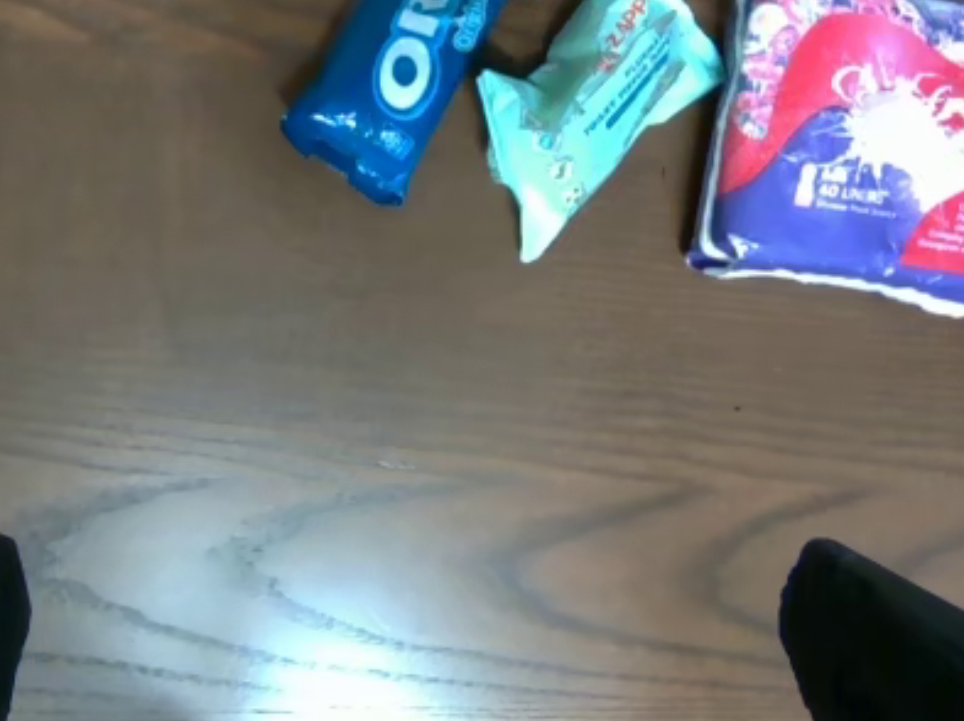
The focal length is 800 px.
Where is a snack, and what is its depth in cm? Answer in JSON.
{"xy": [631, 67], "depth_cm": 31.8}
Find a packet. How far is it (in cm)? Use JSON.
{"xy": [862, 199], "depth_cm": 31.2}
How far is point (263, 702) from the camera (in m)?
0.34
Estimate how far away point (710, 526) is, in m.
0.37
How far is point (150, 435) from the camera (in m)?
0.33
